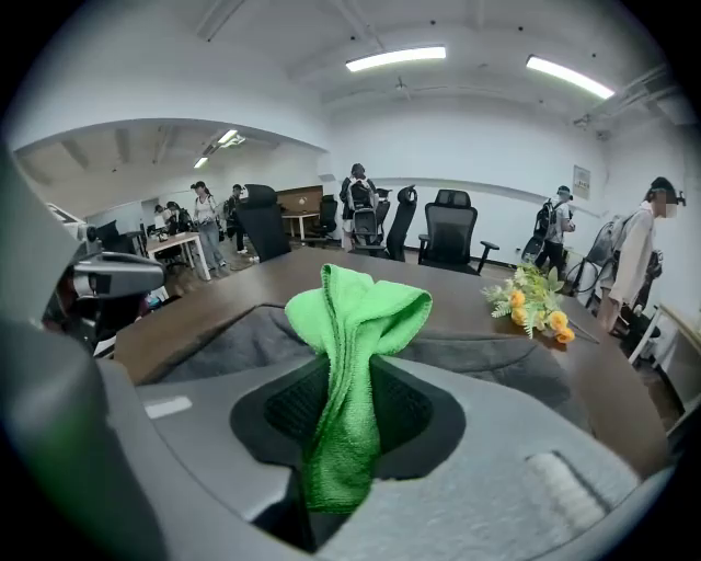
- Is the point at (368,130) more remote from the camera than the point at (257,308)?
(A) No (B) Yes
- (B) Yes
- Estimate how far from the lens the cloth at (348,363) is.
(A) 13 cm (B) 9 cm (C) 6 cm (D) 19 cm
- (B) 9 cm
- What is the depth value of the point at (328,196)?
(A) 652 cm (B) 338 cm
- (B) 338 cm
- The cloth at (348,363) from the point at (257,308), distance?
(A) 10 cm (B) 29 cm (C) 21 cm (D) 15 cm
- (C) 21 cm
